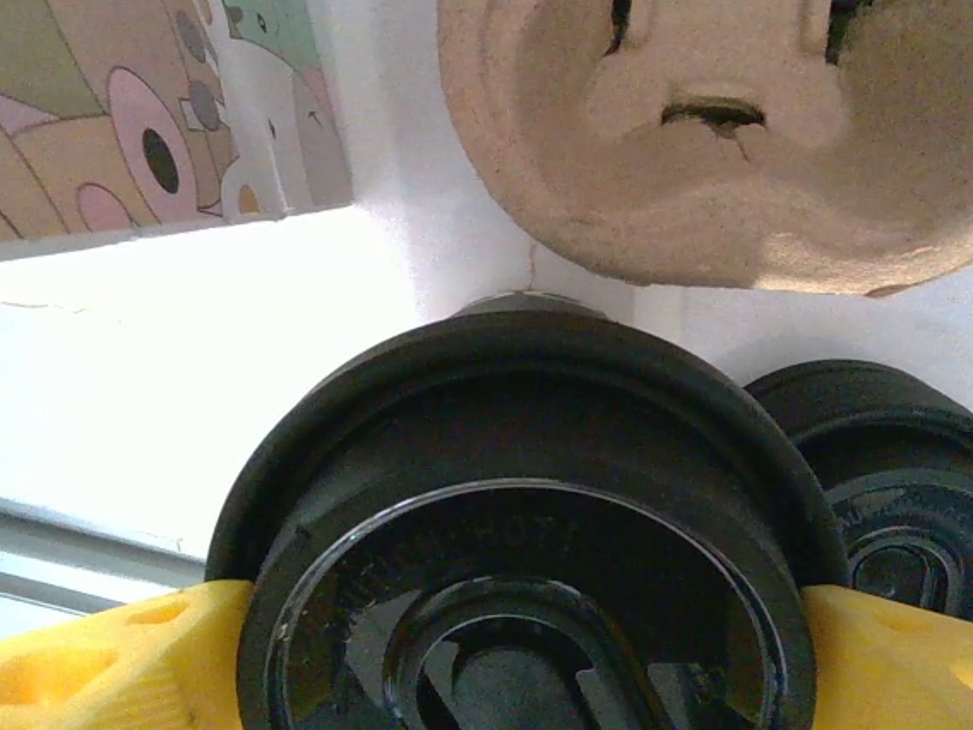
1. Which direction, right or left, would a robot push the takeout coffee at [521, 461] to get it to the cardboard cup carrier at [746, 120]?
right
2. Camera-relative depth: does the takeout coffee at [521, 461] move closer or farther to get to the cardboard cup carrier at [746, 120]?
farther
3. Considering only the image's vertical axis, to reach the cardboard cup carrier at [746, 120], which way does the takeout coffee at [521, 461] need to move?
up
